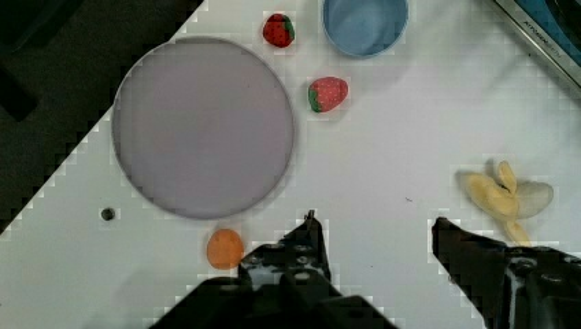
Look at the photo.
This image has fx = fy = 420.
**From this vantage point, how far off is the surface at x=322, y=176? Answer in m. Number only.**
0.540

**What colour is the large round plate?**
The plate is a greyish purple.

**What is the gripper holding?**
Nothing

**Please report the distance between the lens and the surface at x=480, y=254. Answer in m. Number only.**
0.142

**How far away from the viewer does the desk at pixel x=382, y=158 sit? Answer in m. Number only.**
0.545

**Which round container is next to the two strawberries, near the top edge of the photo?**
The blue bowl

